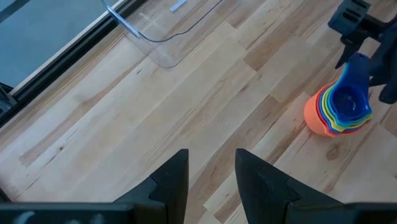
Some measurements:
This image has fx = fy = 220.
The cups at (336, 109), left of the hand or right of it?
Looks like right.

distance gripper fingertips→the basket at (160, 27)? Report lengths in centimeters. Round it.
It's 40 centimeters.

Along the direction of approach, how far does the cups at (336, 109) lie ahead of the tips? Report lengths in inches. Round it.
8 inches in the pointing direction.

